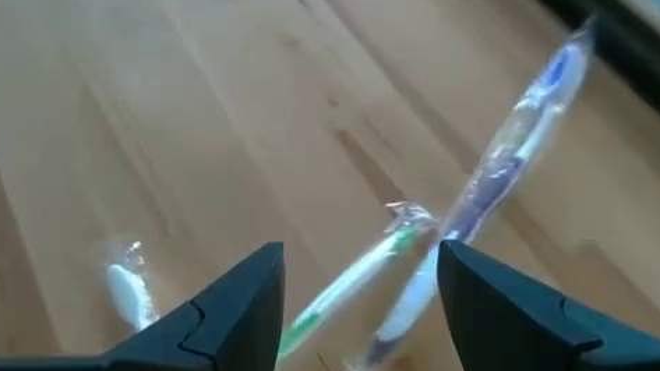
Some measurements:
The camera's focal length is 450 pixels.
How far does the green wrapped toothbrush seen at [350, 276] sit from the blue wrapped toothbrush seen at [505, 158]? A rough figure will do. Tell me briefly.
Straight line: 10cm.

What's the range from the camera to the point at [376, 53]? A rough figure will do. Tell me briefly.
The depth is 26cm.

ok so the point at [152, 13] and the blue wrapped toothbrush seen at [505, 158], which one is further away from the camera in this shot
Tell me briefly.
The point at [152, 13] sits farther back.

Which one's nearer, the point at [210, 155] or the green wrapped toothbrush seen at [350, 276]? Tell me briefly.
The green wrapped toothbrush seen at [350, 276].

